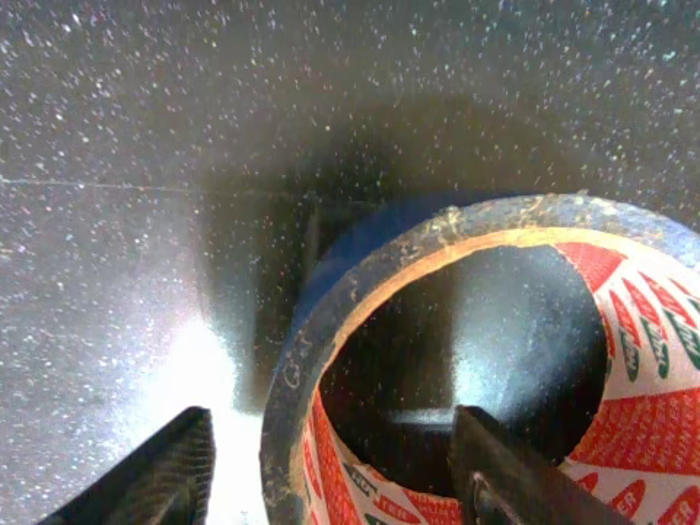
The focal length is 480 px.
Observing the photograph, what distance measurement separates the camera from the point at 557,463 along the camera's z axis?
0.13m

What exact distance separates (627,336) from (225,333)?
10.0 cm

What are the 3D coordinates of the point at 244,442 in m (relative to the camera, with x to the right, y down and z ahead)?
(-0.029, 0.050, 0.130)

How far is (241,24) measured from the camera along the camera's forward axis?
11.5 cm

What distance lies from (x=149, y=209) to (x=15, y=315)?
48 mm

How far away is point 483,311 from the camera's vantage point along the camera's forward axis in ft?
0.41

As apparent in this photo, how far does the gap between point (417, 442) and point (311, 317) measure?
0.08m

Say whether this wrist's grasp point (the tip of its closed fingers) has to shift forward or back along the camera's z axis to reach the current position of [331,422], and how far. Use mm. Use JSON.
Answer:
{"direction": "forward", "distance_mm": 30}

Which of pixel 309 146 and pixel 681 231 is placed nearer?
pixel 681 231

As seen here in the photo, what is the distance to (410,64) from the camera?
117mm

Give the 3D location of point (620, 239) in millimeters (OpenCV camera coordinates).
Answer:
(41, -3, 73)

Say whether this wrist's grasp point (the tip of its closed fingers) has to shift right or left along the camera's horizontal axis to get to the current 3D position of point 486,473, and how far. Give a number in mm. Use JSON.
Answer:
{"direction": "right", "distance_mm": 26}

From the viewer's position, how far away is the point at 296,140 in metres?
0.12

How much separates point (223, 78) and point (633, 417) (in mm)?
127

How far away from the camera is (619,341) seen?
0.12 meters

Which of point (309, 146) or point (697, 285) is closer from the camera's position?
point (697, 285)

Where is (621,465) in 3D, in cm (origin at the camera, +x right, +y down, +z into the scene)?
(6.2, 4.6, 11.0)

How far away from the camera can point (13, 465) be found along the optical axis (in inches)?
5.11

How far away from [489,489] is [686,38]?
11.5 cm

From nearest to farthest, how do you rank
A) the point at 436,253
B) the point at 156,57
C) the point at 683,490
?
the point at 436,253, the point at 683,490, the point at 156,57

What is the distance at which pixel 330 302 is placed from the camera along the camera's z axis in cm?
7.1

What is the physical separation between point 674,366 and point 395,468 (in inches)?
2.63

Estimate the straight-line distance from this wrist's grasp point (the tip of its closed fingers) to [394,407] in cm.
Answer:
3.4

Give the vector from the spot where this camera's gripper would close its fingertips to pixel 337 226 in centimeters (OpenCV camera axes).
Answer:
(0.0, -4.1, 2.3)

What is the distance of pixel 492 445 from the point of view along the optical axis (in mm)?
79

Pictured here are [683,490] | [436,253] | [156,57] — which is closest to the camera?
[436,253]

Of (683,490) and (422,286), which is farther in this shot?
(422,286)
